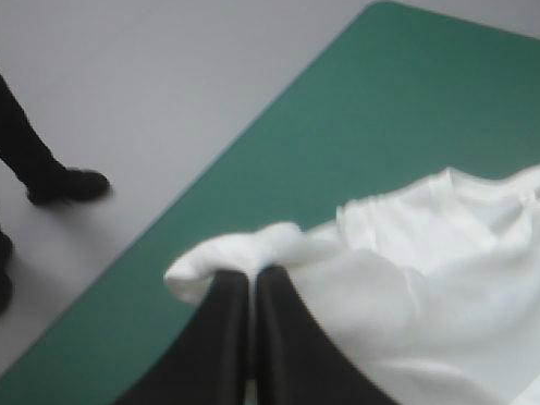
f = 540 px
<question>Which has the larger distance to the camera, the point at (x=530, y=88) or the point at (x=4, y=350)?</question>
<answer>point at (x=4, y=350)</answer>
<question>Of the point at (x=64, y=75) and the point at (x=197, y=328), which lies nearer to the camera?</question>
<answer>point at (x=197, y=328)</answer>
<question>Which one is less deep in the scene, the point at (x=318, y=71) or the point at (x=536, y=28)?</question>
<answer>point at (x=318, y=71)</answer>
